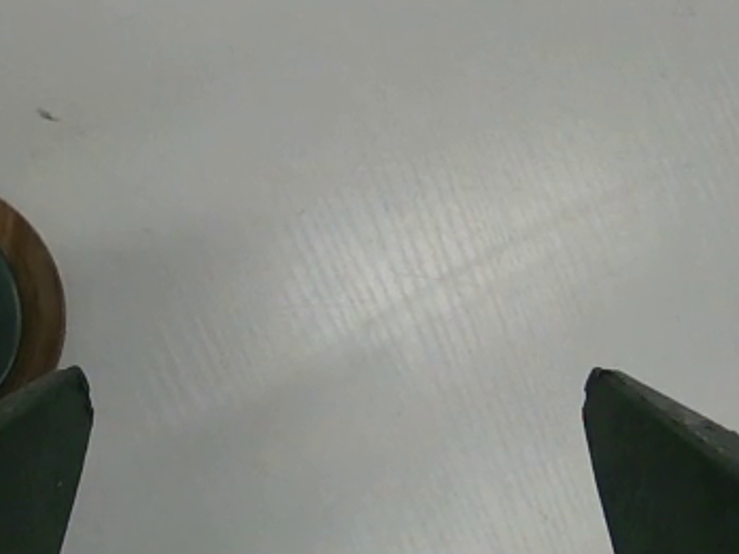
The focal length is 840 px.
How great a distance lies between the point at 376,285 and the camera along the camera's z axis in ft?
0.926

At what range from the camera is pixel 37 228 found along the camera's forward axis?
26.6 cm

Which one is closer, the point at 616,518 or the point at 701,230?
the point at 616,518

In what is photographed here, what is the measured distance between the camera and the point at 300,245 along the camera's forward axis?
27.9 centimetres

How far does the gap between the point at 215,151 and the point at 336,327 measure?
7.1 cm

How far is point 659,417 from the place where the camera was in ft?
0.382

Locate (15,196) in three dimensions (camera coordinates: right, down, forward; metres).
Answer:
(-0.114, -0.026, 0.266)

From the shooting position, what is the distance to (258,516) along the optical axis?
0.273m

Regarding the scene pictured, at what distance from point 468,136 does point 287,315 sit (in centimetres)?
8.7

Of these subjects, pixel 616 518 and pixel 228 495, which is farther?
pixel 228 495

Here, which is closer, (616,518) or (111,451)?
(616,518)

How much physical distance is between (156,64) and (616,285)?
0.175 metres

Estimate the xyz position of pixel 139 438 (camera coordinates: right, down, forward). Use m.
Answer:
(-0.075, 0.053, 0.268)

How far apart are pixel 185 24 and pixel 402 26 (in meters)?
0.073

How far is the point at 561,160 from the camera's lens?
0.965 ft

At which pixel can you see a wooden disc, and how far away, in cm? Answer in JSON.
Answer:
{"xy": [37, 287], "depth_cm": 26.1}

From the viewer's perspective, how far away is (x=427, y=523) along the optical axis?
0.281m

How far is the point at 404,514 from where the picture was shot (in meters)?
0.280
